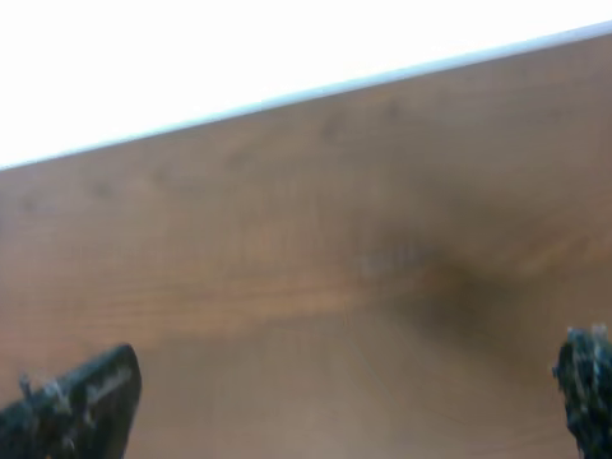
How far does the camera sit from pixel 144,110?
65.6 cm
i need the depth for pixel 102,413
8.5 cm
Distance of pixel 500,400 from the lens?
33.7 cm
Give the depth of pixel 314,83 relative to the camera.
60.8 cm
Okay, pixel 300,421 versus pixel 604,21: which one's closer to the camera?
Pixel 300,421
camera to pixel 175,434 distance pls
39.2 cm
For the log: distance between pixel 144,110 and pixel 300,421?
51.7 cm
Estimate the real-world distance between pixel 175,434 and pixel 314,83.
47.7 cm
